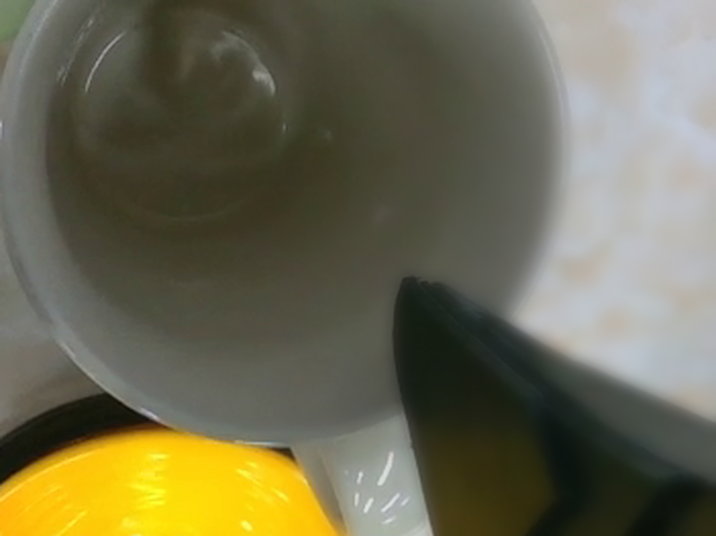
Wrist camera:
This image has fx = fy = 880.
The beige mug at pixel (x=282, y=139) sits 26.9 centimeters from the camera.
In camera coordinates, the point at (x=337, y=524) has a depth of 18.7 centimeters.
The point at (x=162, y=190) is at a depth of 26.5 centimeters.
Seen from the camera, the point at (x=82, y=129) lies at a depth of 25.3 centimeters.
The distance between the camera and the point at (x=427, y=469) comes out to 13.8 centimeters.
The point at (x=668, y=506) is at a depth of 7.7 centimeters.
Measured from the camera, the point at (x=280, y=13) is 23.4 centimeters away.
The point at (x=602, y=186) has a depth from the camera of 31.6 centimeters.
